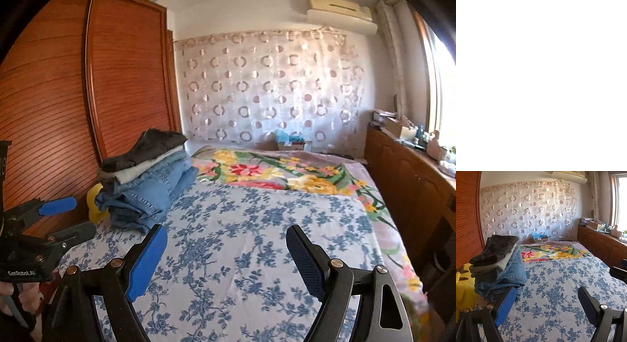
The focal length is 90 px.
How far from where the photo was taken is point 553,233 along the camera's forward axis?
7.019 ft

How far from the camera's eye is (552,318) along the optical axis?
21.2 centimetres

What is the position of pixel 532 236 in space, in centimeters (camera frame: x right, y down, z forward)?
(-19.6, -44.7, 204.4)

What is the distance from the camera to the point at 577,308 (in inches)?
9.13

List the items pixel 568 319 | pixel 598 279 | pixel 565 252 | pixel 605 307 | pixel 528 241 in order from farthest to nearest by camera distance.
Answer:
pixel 528 241 → pixel 565 252 → pixel 598 279 → pixel 568 319 → pixel 605 307

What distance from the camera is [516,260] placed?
29.1 cm

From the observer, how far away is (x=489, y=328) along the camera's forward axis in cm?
4.2

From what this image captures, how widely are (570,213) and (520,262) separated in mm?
2117

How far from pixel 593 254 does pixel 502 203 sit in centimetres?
223.0

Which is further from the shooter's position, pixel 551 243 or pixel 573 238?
pixel 573 238

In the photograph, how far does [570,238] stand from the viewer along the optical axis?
7.366 ft

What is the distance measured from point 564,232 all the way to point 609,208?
1.291 meters

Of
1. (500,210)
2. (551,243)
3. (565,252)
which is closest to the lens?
(565,252)

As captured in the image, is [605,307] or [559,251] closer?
[605,307]

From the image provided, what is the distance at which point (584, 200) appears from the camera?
1.848m

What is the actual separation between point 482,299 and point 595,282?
44.8 centimetres

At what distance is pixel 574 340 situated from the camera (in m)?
0.143

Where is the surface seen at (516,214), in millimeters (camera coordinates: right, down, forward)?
(-543, -914, 1816)

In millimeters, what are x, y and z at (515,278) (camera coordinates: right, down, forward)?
(-69, 58, 235)

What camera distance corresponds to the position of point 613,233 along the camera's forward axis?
133.1cm

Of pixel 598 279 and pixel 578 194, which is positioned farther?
pixel 578 194

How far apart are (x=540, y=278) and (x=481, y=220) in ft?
6.973

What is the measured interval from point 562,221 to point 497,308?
2.223 m
